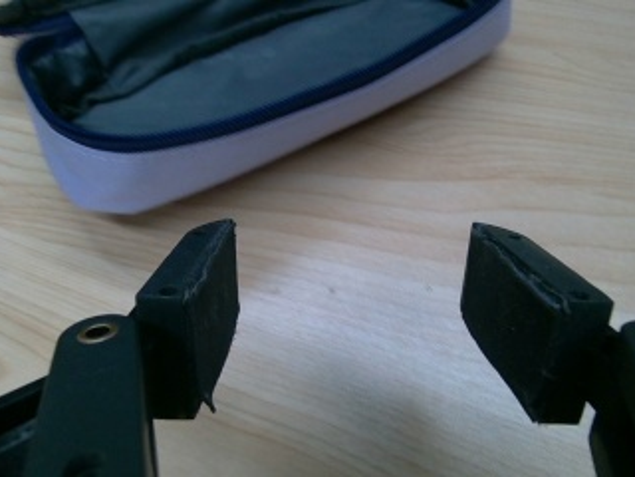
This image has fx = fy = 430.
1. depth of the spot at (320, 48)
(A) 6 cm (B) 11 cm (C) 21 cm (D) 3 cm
C
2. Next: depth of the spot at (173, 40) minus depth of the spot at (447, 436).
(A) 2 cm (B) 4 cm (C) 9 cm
C
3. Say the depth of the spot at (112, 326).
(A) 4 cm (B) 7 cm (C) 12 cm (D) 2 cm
B
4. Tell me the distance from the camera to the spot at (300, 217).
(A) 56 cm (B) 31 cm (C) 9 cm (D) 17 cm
D
